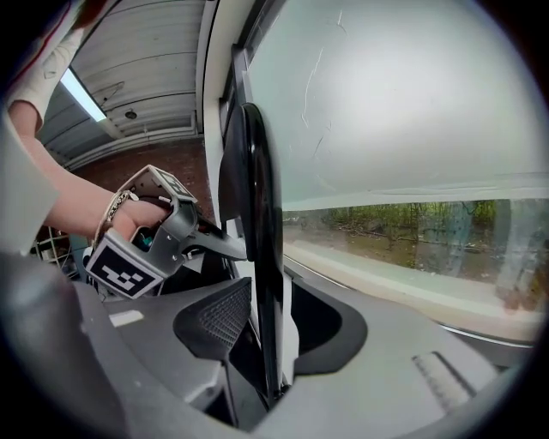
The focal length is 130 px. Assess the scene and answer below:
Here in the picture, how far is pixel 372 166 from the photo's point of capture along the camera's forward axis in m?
0.289

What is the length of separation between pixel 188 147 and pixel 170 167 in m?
0.549

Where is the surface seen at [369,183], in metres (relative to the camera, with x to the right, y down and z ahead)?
(0.274, -0.098, 0.312)

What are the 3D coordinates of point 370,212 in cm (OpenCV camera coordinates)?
(28.9, -1.8, 33.0)

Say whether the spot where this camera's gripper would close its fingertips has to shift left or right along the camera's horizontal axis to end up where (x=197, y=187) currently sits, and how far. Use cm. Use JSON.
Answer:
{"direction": "left", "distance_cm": 150.5}

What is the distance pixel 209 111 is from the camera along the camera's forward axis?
56.46 inches

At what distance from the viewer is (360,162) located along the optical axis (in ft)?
1.037

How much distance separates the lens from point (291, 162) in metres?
0.600

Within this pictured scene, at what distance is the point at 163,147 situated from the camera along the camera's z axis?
1983 millimetres

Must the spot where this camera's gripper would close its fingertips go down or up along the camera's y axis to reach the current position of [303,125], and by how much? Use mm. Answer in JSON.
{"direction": "up", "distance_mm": 439}

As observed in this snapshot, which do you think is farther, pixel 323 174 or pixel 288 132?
pixel 288 132

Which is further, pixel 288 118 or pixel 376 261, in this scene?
pixel 288 118

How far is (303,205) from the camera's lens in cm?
60.0

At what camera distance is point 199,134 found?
7.203 feet

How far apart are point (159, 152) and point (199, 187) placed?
1.163 metres

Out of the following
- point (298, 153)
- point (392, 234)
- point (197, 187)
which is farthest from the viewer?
point (197, 187)

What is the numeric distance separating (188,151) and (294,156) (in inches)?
106.63

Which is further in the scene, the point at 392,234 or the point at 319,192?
the point at 319,192

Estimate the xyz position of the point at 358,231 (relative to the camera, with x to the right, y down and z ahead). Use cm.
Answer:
(28.2, 4.5, 38.0)

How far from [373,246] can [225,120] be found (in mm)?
2118

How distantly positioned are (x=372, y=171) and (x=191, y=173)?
2.879m

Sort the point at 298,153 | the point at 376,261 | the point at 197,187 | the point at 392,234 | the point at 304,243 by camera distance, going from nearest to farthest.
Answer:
the point at 392,234 < the point at 376,261 < the point at 298,153 < the point at 304,243 < the point at 197,187

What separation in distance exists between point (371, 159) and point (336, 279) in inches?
18.48

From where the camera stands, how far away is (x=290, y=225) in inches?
29.69

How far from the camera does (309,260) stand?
0.644 m

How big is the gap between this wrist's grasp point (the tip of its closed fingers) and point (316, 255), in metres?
0.547

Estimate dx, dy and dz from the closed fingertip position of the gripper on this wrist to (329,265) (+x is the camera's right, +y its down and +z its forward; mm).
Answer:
(258, 153, 415)
